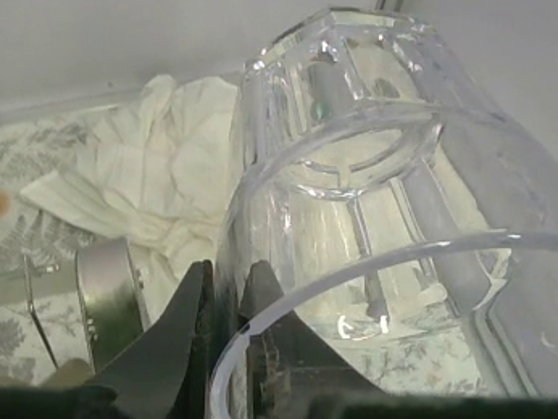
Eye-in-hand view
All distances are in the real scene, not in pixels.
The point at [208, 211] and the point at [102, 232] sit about 12.8 cm from each other.
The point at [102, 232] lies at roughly 66.1 cm from the camera.
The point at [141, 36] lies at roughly 74.6 cm from the camera.
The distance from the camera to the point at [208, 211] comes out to 61.7 cm.
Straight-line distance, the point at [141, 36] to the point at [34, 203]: 23.6 cm.
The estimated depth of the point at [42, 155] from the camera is 73.5 cm.
